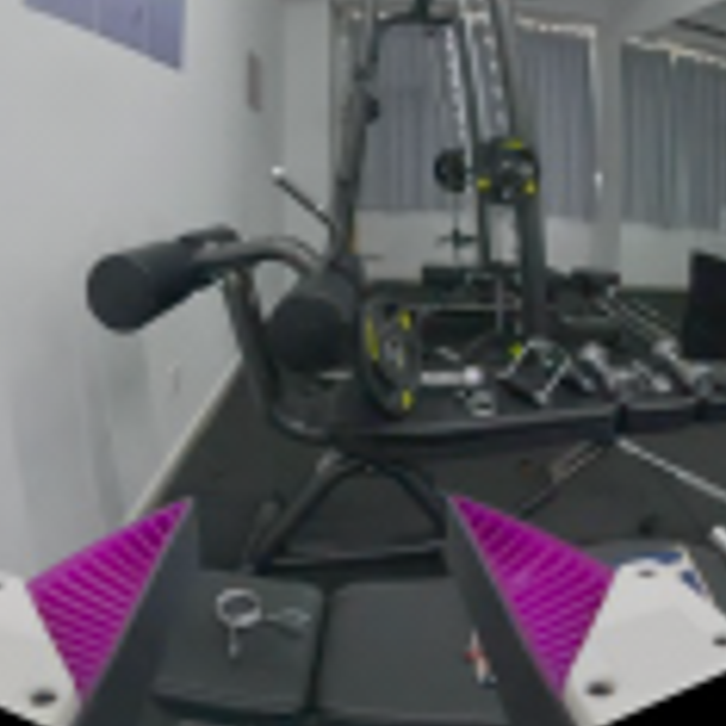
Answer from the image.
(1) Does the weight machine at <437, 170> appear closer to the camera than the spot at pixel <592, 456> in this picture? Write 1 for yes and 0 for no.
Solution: 0
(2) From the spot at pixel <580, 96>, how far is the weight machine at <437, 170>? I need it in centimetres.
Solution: About 200.2 cm
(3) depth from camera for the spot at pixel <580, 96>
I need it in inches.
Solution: About 172.6 in
